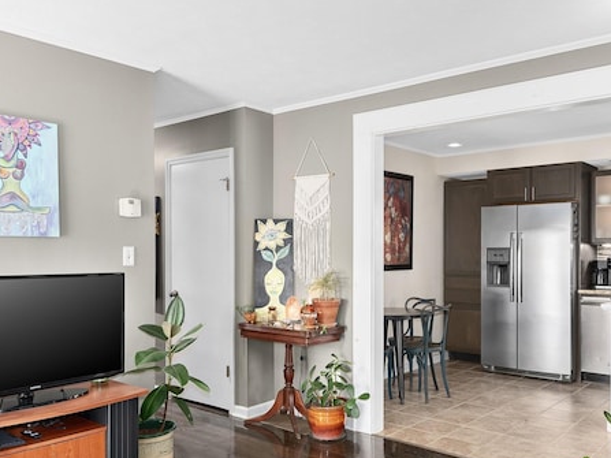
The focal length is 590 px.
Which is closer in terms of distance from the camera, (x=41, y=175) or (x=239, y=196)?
(x=41, y=175)

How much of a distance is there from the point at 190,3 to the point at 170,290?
2982mm

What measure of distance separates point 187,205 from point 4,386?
271 centimetres

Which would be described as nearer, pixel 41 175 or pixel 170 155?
pixel 41 175

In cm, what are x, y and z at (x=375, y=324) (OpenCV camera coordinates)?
(52, 71, 438)

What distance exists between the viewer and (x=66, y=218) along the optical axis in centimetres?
339

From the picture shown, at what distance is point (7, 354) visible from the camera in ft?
9.17

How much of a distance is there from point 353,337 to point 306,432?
31.1 inches

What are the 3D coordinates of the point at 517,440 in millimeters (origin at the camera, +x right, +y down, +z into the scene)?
(1504, 1505, 4151)

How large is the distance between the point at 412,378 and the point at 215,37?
3.95 meters

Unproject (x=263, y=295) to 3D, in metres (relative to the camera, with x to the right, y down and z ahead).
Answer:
(-0.35, 0.55, 4.81)

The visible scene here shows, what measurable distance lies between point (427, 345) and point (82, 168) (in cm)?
340

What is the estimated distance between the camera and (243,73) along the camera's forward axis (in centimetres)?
406

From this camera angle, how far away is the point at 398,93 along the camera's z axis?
4.30 m

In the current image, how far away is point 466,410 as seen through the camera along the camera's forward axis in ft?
16.3

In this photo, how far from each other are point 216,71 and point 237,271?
1.59 meters

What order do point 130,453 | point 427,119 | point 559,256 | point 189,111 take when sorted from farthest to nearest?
point 559,256 > point 189,111 > point 427,119 > point 130,453

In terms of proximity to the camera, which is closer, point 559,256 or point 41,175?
point 41,175

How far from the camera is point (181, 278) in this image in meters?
5.27

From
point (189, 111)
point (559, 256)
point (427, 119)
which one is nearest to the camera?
point (427, 119)

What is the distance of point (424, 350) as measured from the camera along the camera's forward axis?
536 centimetres

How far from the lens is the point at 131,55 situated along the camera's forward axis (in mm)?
3659

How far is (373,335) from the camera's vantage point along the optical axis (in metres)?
4.37
